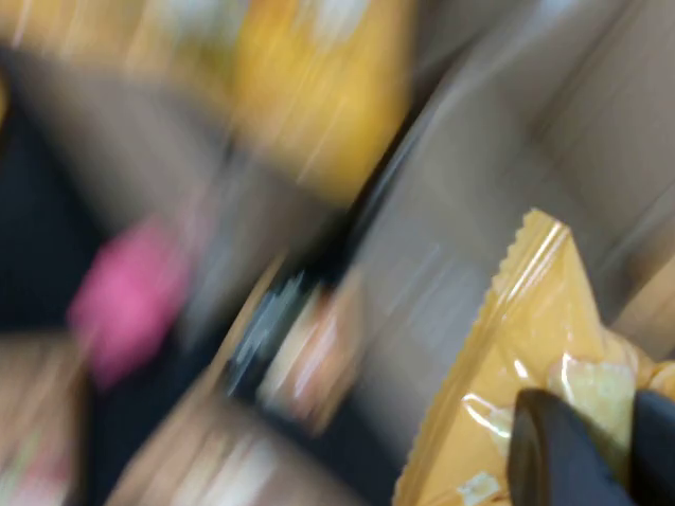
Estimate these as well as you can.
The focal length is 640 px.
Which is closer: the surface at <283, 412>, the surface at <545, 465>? surface at <545, 465>
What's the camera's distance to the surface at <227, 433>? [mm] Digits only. 383
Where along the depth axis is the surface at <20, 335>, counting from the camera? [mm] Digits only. 386
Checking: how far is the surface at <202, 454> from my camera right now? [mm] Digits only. 372
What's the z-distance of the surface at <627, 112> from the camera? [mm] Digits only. 368
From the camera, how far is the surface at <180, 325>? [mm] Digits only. 403
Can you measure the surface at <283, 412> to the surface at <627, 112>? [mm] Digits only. 268
